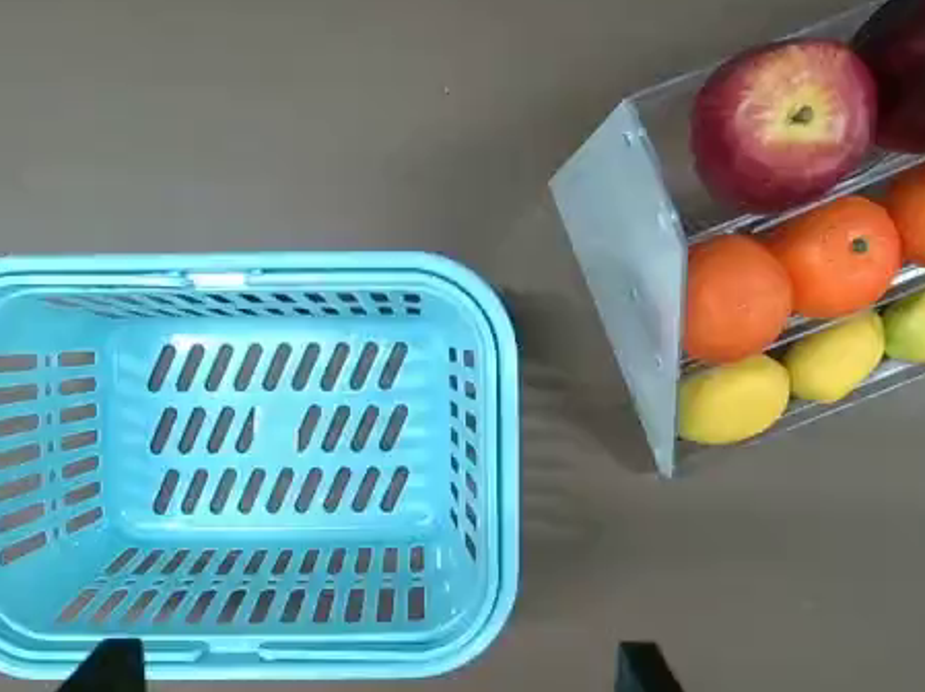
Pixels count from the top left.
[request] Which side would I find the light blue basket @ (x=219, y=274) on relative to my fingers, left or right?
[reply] I'm going with left.
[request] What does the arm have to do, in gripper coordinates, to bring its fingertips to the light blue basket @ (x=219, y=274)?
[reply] It's 10.8 cm to the left, 7.9 cm up and 28.3 cm forward.
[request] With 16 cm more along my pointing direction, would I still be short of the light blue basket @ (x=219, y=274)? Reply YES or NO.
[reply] YES.
